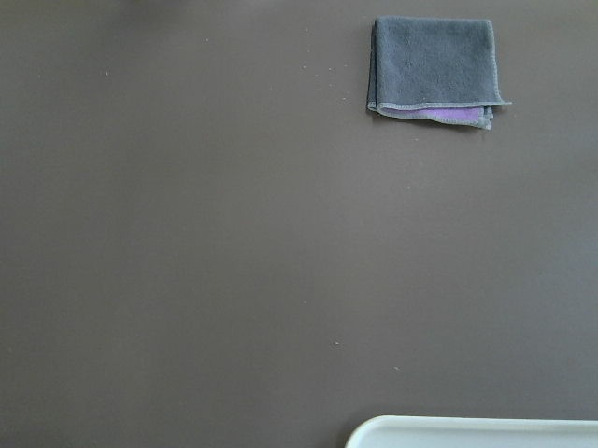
Order point (322, 120) and point (186, 357) by distance to the camera: which is closest?
=> point (186, 357)
the depth at point (25, 303)?
=> 14.6 inches
More than 40 inches between the camera and point (7, 270)? Answer yes or no.
=> no
